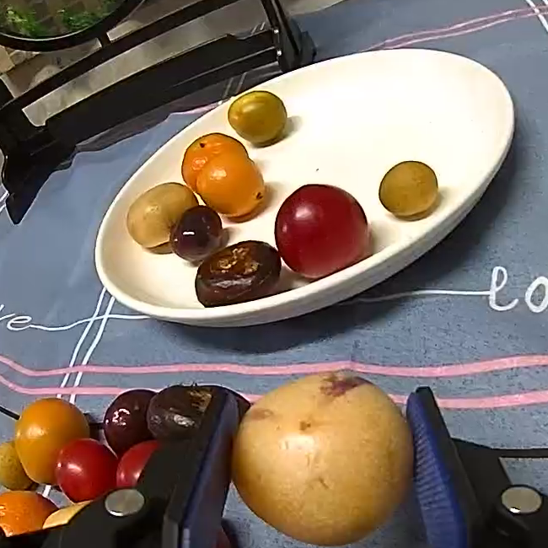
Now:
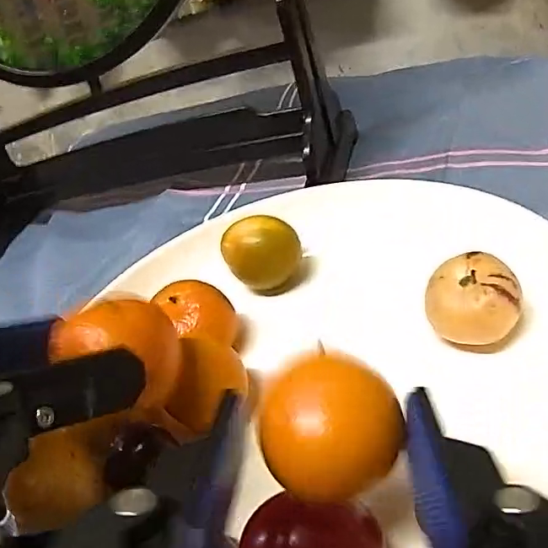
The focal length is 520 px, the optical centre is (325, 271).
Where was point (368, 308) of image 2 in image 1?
[339, 135]
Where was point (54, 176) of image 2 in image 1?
[70, 124]
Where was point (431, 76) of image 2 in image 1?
out of view
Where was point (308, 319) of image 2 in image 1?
[299, 151]
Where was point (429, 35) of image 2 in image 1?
out of view
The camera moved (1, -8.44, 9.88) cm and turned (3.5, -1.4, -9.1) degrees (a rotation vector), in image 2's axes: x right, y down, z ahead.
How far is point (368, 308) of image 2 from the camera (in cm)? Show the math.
Same point in image 1: (339, 135)
Lens distortion: small
Corrected for the turn = (339, 135) rotated by (-3.5, 1.4, 9.1) degrees = (370, 173)
Disparity in y = 173 − 308 = -135 px
Pixels from centre = 173 − 271 = -98 px
Depth = (focal length × move down − pixels from centre × move ahead) / disparity = (520 × (-8.44) − (-98) × 9.88) / (-135) = (-4388.8 − (-968.24)) / (-135) = -3420.56 / (-135) = 25.3 cm
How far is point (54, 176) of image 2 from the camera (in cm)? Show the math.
Same point in image 1: (70, 124)
Lens distortion: too large to triangulate
Depth ≈ 41.9 cm
